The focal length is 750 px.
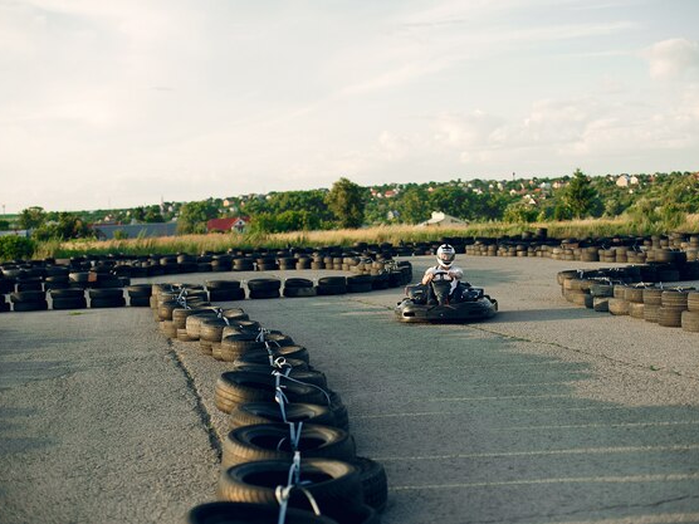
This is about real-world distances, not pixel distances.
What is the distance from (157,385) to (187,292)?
5.78m

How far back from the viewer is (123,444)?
547 cm

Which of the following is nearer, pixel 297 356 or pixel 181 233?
pixel 297 356

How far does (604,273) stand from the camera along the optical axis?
14.5 meters

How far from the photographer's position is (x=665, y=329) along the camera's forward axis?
9726 mm

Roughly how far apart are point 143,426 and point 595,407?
3616mm

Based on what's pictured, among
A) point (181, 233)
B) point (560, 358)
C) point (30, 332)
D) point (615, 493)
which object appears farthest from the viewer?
point (181, 233)

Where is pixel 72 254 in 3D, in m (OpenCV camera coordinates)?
(-11.43, -0.31, 30.95)

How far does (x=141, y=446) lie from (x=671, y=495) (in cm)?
353

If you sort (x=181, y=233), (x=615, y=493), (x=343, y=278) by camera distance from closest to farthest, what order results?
(x=615, y=493), (x=343, y=278), (x=181, y=233)

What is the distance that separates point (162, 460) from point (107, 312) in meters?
9.97

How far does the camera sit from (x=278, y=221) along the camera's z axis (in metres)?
77.8

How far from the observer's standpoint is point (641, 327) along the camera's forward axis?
32.8 feet

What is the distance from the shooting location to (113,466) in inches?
196

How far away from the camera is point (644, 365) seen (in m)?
7.56

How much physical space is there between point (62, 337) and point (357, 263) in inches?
512

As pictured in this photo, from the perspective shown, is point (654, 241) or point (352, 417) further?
point (654, 241)

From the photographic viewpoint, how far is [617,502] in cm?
408

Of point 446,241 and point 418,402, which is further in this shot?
point 446,241

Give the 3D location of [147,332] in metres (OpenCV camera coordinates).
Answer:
(-3.05, 1.06, 11.32)

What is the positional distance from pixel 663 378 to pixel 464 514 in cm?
376

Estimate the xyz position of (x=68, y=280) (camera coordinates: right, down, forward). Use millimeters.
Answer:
(-7068, 475, 18894)

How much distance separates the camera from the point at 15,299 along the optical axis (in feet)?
49.6
